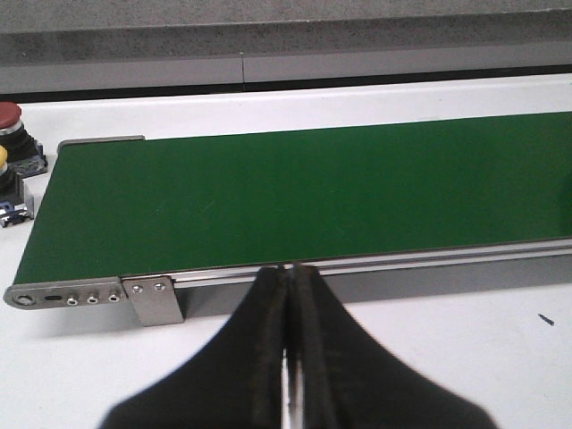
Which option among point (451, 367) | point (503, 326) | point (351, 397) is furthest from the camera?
point (503, 326)

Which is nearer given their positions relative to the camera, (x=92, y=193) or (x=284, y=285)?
(x=284, y=285)

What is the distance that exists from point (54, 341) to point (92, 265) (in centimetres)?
8.5

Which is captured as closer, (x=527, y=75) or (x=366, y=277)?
(x=366, y=277)

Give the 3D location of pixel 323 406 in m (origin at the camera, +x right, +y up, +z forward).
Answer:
(0.006, -0.031, 0.065)

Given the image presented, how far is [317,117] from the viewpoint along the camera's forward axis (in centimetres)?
54.4

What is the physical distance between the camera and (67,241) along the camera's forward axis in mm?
332

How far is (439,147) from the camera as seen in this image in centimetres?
40.6

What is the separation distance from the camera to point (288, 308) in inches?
4.12

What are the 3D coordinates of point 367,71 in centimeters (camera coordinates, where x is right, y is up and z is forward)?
(10.8, 16.3, 58.5)

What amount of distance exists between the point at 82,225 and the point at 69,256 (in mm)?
29

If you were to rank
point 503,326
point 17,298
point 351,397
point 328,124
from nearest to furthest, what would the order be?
point 351,397, point 17,298, point 503,326, point 328,124

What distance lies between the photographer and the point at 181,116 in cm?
54.2

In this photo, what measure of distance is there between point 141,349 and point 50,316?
0.281ft

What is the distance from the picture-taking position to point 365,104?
563 mm

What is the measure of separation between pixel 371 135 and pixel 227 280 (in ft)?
0.643

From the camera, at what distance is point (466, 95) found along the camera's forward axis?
57.6 cm

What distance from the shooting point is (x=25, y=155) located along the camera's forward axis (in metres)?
0.454

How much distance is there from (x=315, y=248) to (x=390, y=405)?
0.270 metres

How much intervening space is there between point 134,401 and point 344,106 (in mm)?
527

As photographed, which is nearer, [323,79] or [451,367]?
[451,367]

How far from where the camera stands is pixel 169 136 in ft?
1.699

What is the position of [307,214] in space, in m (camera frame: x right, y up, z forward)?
(0.017, -0.016, 0.351)
